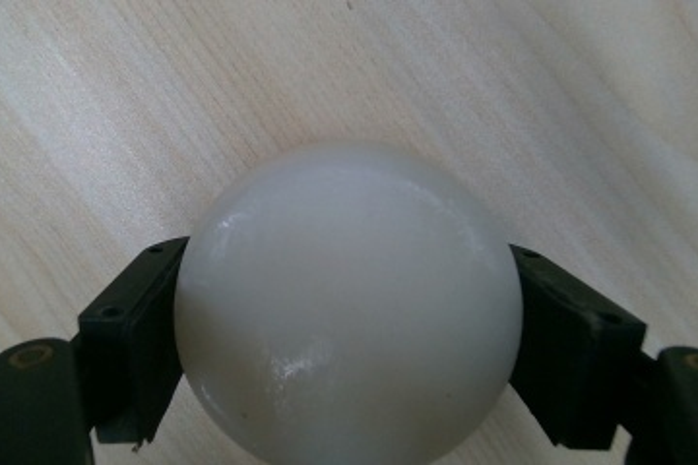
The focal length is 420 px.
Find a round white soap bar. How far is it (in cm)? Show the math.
Location: (349, 307)
Opposite edges: (177, 304), (520, 304)
Span in pixels = 520 - 177 = 343 px
Real span ~ 6.1 cm
Depth = focal length * real span / span in pixels = 420 * 6.1 / 343 = 7.5 cm
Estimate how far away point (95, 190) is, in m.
0.11
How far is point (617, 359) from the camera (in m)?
0.06
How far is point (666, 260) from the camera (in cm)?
10.4
